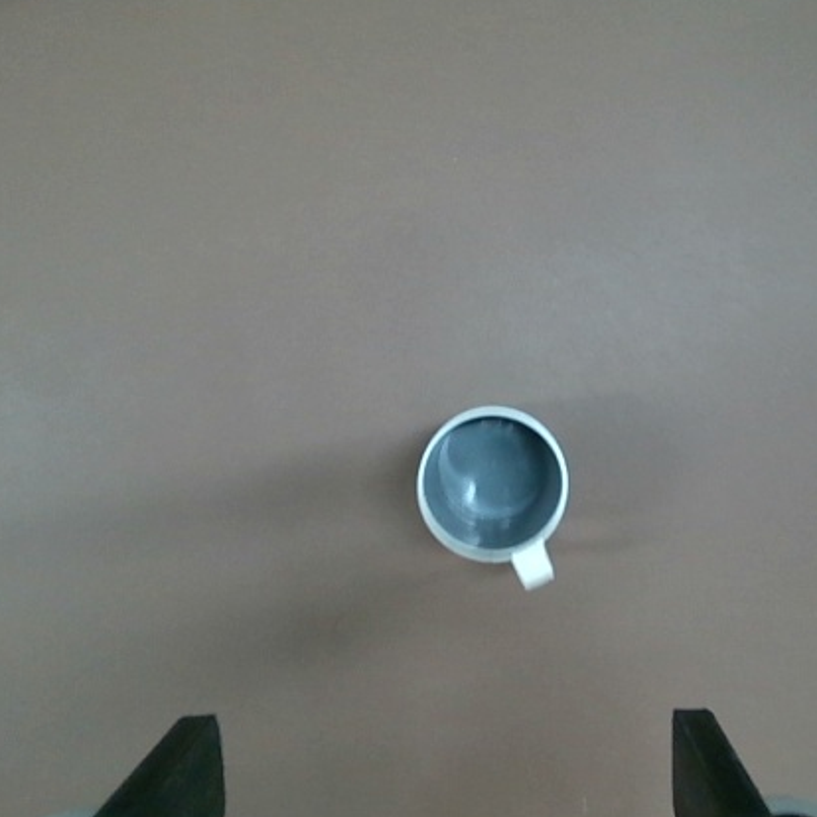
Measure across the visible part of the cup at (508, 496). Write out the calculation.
Physical size ≈ 8.9 cm
Edge pixels: (417, 480), (564, 506)
Apparent size = √((564 - 417)² + (506 - 480)²) = 149 px
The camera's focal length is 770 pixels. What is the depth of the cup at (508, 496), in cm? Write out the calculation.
Distance = focal length · physical size / apparent size = 770 · 8.9 / 149 = 46.0 cm
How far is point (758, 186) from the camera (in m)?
0.488
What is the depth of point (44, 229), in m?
0.495
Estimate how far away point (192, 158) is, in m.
0.490
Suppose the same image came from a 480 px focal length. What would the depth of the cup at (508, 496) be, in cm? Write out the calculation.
Distance = focal length · physical size / apparent size = 480 · 8.9 / 149 = 28.7 cm
